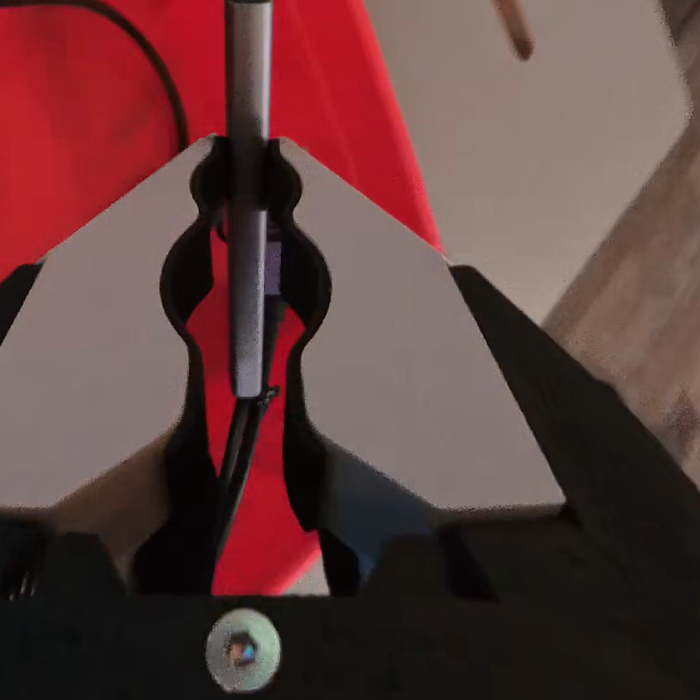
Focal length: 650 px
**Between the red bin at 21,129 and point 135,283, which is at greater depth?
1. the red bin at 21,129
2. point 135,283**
1

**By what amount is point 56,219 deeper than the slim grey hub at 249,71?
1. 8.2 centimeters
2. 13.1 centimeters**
2

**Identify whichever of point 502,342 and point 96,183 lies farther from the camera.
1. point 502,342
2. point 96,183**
2

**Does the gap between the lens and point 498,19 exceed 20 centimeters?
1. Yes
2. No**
1

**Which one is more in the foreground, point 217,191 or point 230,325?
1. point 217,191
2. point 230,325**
1

